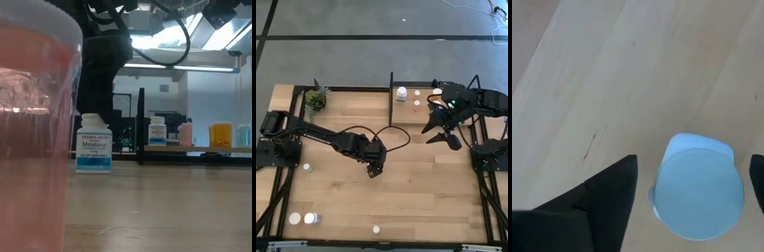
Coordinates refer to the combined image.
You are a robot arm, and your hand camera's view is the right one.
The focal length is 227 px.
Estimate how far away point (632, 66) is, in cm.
18.0
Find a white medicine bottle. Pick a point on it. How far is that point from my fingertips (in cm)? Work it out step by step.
Where the fingertips would meet: at (693, 168), depth ≈ 11.0 cm
White medicine bottle: at (699, 192), depth ≈ 9.4 cm
Ahead = object depth − fingertip depth = 9.4 − 11.0 = -1.6 cm
Right of the fingertips ≈ 0.1 cm
Down from the fingertips ≈ 0.8 cm
Total distance = √(ahead² + right² + down²) = √((-1.6)² + 0.1² + 0.8²) = 1.8 cm
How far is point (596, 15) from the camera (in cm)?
18.0
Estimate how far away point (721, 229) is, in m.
0.094
